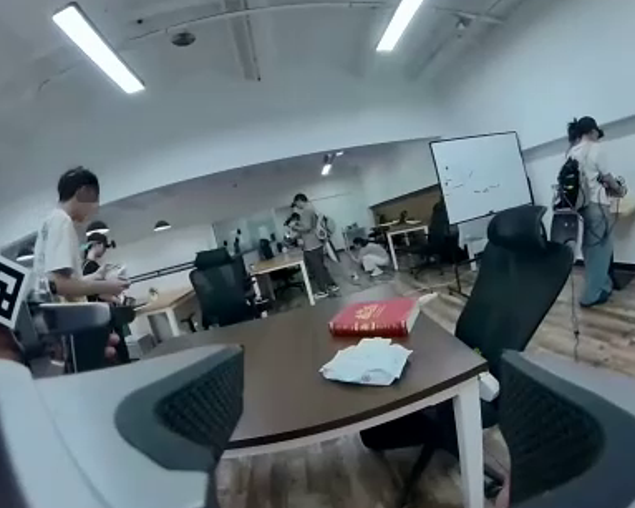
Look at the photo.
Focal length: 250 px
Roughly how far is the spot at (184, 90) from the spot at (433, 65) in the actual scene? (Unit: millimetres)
3794 millimetres
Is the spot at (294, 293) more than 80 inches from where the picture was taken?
yep
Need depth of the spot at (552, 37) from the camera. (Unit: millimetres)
1273 millimetres
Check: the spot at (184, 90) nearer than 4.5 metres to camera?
yep
